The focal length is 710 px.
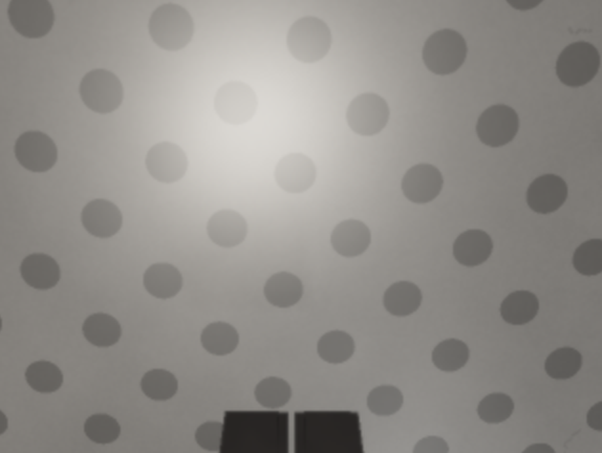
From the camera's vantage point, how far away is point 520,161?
0.129 meters

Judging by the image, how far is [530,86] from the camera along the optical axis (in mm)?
125

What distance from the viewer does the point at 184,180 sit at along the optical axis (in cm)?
12.7

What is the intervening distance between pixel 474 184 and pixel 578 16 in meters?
0.032

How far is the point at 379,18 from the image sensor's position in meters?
0.120

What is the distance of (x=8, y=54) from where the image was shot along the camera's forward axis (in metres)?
0.118

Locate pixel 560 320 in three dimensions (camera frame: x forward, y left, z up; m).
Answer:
(0.140, -0.051, -0.018)

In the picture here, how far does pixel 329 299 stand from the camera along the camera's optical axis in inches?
5.37

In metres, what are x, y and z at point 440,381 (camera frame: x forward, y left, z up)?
(0.144, -0.028, -0.032)

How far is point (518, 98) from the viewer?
0.411 feet

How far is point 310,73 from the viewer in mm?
122

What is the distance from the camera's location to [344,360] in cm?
14.1

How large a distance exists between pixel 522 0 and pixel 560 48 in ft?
0.035

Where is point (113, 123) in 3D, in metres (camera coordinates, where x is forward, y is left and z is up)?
(0.123, 0.033, 0.018)
